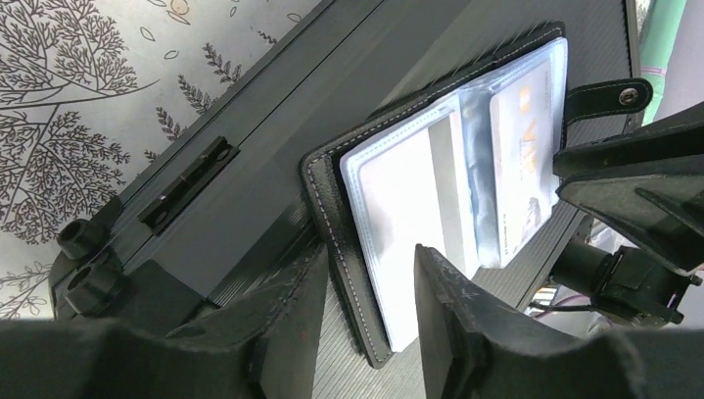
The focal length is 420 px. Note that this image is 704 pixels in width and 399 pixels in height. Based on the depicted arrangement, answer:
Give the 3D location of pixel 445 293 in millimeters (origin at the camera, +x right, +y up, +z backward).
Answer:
(21, -21, -95)

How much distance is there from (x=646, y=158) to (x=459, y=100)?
116mm

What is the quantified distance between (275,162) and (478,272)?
0.13m

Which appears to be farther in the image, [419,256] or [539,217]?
[539,217]

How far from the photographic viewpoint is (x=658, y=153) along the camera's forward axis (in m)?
0.20

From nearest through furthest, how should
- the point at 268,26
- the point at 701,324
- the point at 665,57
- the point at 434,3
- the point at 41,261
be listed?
the point at 434,3 < the point at 41,261 < the point at 268,26 < the point at 701,324 < the point at 665,57

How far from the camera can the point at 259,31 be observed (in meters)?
0.22

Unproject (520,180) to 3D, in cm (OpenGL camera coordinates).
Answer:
(8.2, 0.9, -19.9)

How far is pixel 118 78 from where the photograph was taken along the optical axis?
0.607 ft

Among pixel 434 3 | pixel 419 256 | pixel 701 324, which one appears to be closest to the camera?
pixel 419 256

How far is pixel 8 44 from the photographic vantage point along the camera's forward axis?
0.527ft

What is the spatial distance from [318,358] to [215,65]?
0.473 ft

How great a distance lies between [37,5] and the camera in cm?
16.2

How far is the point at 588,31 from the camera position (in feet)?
0.74

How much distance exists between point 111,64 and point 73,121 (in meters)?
0.03

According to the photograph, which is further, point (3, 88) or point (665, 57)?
point (665, 57)

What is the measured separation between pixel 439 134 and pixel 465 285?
7.6 centimetres

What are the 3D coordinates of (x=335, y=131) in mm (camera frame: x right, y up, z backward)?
(-5, 23, -144)

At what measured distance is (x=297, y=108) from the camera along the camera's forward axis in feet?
0.51

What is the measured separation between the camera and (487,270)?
225 millimetres

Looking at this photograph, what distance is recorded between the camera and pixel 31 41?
0.16 meters

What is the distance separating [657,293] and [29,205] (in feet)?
1.74

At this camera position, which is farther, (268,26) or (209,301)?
(268,26)
